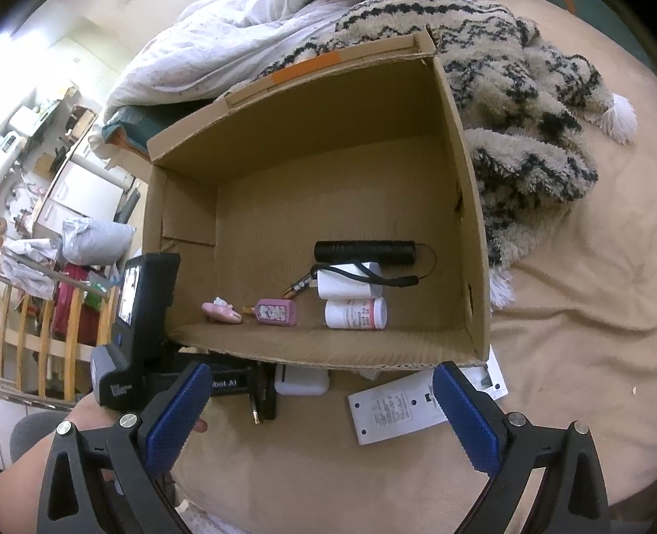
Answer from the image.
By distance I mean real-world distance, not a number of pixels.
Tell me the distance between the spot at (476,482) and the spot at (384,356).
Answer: About 14.8 cm.
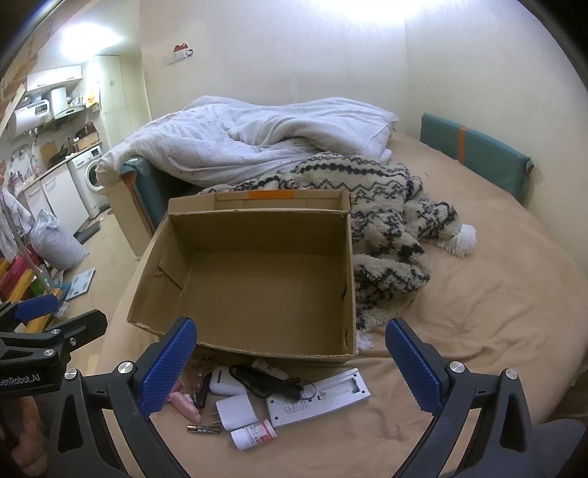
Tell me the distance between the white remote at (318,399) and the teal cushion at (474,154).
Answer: About 131.1 cm.
